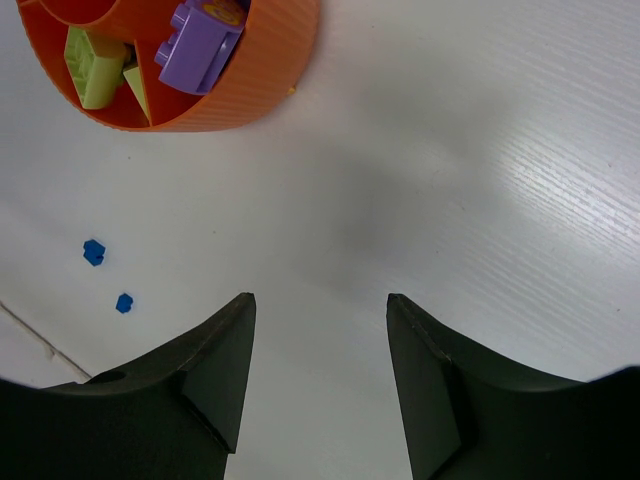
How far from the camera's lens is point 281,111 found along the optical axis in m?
0.272

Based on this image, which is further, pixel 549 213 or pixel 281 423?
pixel 281 423

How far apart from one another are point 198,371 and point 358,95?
0.704ft

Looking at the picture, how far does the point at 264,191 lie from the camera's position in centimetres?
29.1

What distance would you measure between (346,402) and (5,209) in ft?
1.265

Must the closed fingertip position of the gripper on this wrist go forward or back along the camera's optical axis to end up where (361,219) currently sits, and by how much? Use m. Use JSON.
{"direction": "forward", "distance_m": 0.122}

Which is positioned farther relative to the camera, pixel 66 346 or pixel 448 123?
pixel 66 346

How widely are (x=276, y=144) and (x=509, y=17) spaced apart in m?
0.160

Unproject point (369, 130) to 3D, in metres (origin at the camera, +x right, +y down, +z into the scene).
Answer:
(0.027, -0.074, 0.255)

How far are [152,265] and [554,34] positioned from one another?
13.19 inches

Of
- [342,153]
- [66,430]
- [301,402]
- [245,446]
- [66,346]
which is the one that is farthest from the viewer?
[66,346]

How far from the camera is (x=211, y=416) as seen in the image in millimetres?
91

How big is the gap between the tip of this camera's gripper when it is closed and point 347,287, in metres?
0.139

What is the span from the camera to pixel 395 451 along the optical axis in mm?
306

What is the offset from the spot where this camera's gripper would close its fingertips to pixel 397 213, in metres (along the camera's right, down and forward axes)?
(0.049, -0.042, 0.113)

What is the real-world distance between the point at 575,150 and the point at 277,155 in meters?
0.186

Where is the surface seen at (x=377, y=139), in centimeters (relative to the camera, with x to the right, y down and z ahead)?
(3.3, -6.8, 25.5)

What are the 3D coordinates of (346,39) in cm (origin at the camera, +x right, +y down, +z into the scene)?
(1.2, -12.9, 24.6)

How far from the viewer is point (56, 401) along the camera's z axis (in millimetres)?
43

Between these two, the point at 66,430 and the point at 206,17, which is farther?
the point at 206,17

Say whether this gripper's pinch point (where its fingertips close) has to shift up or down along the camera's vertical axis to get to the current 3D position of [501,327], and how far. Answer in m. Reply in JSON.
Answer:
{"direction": "down", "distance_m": 0.032}

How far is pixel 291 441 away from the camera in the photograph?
33.9 cm

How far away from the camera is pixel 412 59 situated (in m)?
0.237

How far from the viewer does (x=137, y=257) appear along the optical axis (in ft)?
1.145

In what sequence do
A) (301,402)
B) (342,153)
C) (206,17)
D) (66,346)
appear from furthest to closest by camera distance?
(66,346) → (301,402) → (342,153) → (206,17)

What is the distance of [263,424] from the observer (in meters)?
0.345

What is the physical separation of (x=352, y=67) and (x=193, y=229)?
176 mm
